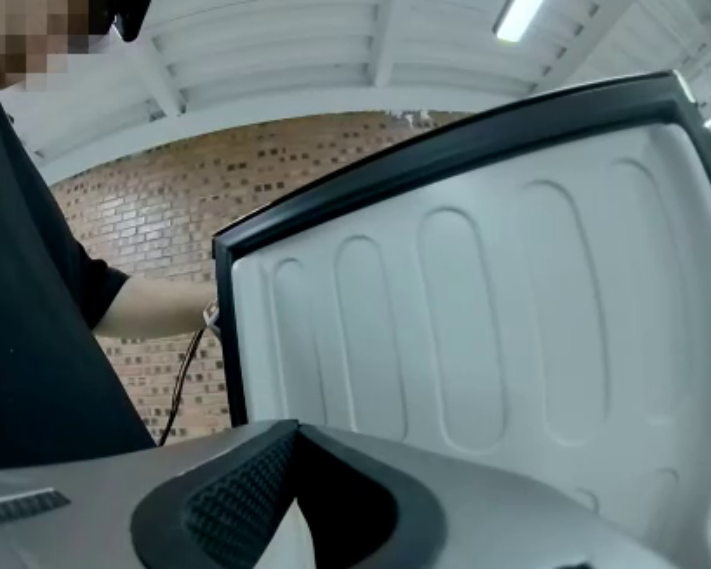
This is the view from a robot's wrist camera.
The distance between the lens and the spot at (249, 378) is 18.4 cm.
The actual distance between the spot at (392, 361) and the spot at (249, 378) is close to 11.1 cm.
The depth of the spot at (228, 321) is 19.7 cm.
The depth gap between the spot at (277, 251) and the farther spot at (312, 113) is 137.1 cm.
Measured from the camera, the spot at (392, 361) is 15.6 cm away.
